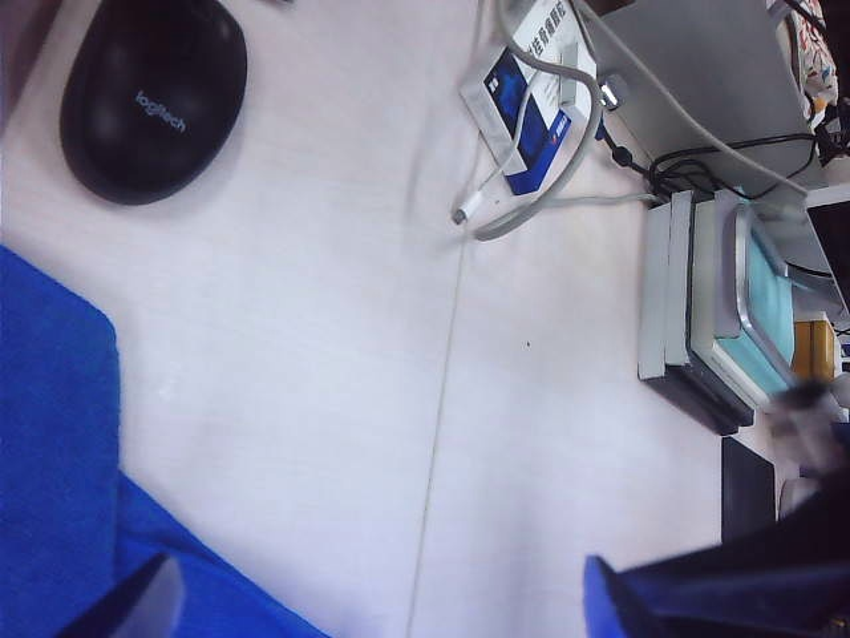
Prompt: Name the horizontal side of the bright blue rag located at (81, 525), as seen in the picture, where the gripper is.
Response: right

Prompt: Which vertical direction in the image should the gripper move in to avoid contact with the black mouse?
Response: down

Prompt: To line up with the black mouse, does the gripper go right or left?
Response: left

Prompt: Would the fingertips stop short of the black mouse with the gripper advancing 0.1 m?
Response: Yes

